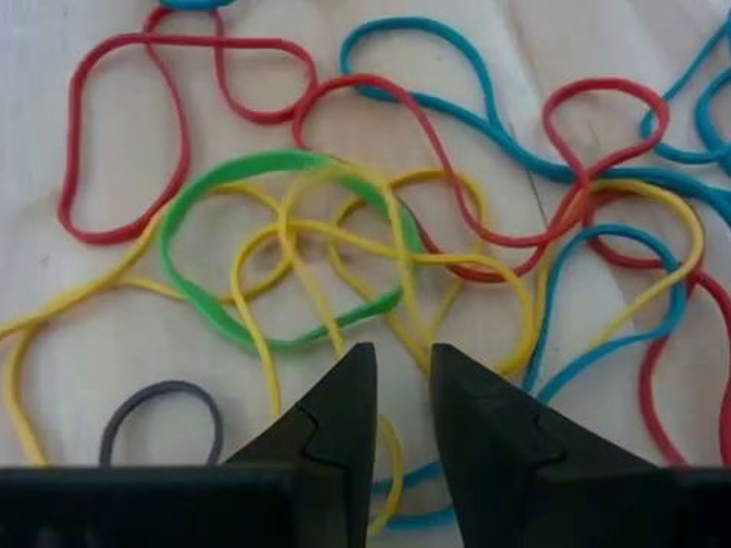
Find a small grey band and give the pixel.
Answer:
[165, 419]

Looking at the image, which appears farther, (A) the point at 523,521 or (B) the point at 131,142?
(B) the point at 131,142

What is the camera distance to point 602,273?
12.6 cm

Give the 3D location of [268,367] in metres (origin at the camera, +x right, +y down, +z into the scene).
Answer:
(-0.022, 0.021, 0.112)

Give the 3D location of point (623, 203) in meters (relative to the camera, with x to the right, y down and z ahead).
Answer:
(0.070, -0.019, 0.133)

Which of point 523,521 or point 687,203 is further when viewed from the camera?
point 687,203

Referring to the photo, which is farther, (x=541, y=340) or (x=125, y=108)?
(x=125, y=108)

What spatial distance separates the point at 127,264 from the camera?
0.404 feet

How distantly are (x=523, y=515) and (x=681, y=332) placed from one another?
0.084 m

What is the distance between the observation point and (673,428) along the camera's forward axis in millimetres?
111

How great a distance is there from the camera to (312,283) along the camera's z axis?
0.405 feet

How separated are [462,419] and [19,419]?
0.322 ft

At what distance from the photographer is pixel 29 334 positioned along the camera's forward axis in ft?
0.384

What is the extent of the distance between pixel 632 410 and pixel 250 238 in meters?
0.100

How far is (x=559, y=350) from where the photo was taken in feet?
0.385

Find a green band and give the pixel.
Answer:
(197, 276)

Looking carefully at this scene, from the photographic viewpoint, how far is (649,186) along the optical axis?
0.129 metres

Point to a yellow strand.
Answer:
(398, 471)

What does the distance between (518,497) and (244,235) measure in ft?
0.305

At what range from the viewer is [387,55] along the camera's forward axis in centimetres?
15.5
